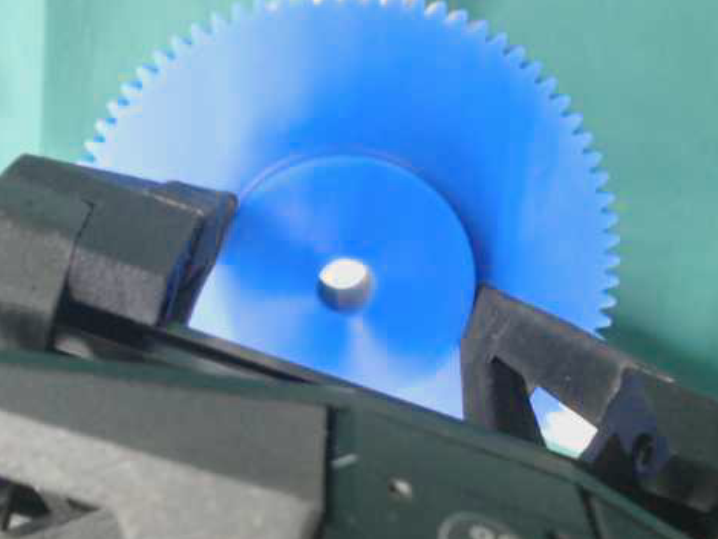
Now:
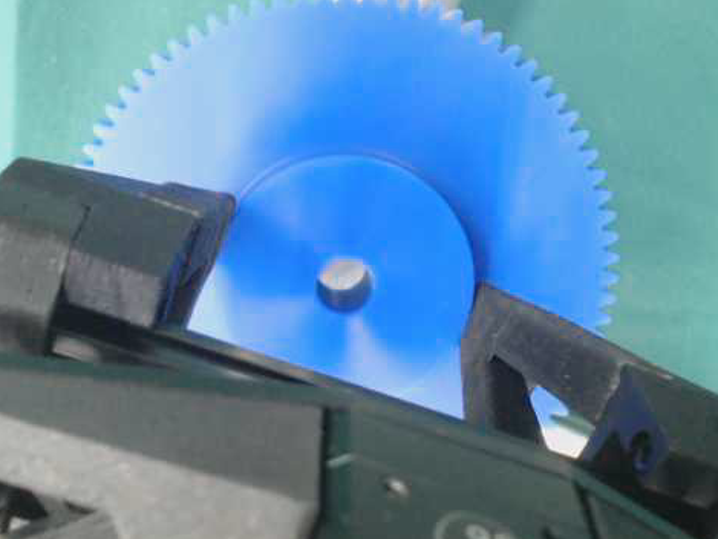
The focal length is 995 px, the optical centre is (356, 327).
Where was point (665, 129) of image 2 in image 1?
[646, 65]
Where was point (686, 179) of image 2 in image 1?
[668, 113]
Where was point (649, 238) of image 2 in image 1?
[635, 169]
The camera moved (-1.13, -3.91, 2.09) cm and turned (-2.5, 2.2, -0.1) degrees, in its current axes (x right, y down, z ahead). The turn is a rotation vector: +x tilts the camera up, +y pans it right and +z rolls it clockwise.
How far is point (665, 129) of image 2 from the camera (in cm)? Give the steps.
Same point in image 1: (646, 65)
Lens distortion: small
With the camera's turn undone = (646, 65) rotated by (2.5, -2.2, 0.1) degrees = (609, 21)
Parallax in y = 21 - 129 = -108 px
Pixels from centre = 21 - 327 = -306 px
Depth = (focal length * move down - pixels from centre * move ahead) / parallax = (995 * (-3.91) - (-306) * 2.09) / (-108) = (-3890.45 - (-639.54)) / (-108) = -3250.91 / (-108) = 30.1 cm
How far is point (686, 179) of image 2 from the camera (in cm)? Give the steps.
Same point in image 1: (668, 113)
Lens distortion: small
With the camera's turn undone = (668, 113) rotated by (2.5, -2.2, 0.1) degrees = (630, 70)
Parallax in y = 70 - 179 = -109 px
Pixels from centre = 70 - 327 = -257 px
Depth = (focal length * move down - pixels from centre * move ahead) / parallax = (995 * (-3.91) - (-257) * 2.09) / (-109) = (-3890.45 - (-537.13)) / (-109) = -3353.32 / (-109) = 30.8 cm
